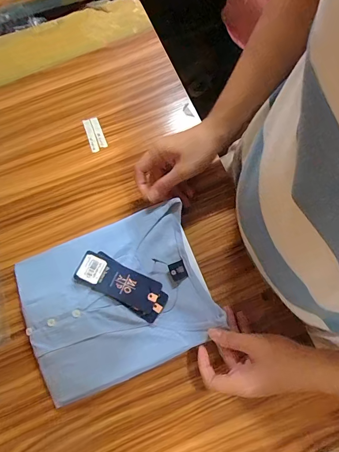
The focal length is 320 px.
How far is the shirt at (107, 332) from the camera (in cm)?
44.9
